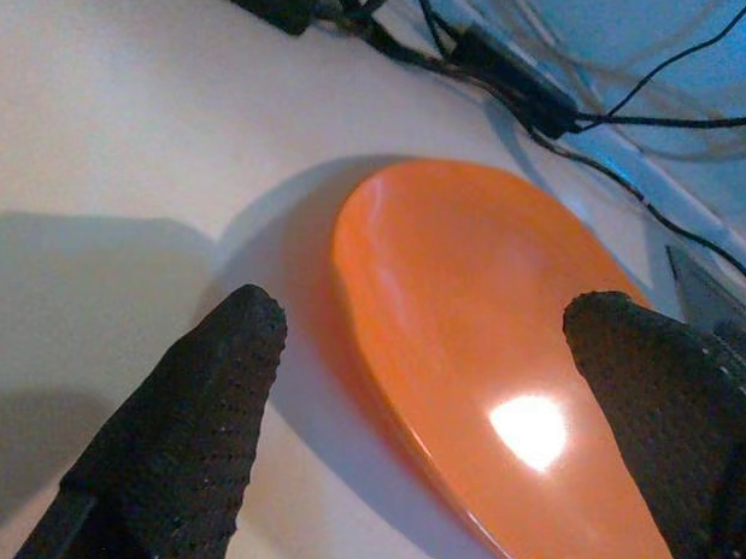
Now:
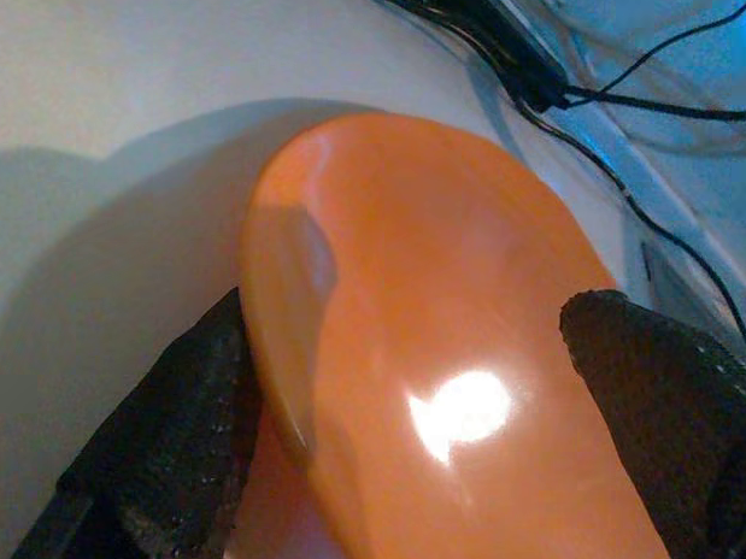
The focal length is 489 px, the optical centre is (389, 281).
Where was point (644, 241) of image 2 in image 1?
[668, 245]
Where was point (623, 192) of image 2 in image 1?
[643, 201]
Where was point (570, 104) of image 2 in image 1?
[582, 128]
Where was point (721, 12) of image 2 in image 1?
[711, 32]
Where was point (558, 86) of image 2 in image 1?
[569, 114]
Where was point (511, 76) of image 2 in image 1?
[524, 111]
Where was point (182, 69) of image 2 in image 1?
[272, 145]
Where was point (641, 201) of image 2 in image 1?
[662, 208]
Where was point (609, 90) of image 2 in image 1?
[616, 113]
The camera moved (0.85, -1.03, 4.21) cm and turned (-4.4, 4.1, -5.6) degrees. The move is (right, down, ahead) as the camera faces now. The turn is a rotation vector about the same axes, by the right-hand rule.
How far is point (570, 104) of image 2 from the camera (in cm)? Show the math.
Same point in image 1: (582, 128)
Lens distortion: small
Corrected for the turn = (582, 128) rotated by (4.4, -4.1, 5.6) degrees = (563, 109)
Disparity in x = 563 - 570 = -7 px, too small to triangulate
Depth ≈ 41.8 cm
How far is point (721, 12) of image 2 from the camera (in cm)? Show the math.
Same point in image 1: (711, 32)
Lens distortion: small
Corrected for the turn = (711, 32) rotated by (4.4, -4.1, 5.6) degrees = (698, 27)
Disparity in x = 698 - 721 = -23 px
Pixels from centre = 698 - 389 = 309 px
Depth = (focal length * move right - pixels from centre * move ahead) / disparity = (489 * 0.85 - 309 * 4.21) / (-23) = (415.65 - 1300.89) / (-23) = -885.24 / (-23) = 38.5 cm
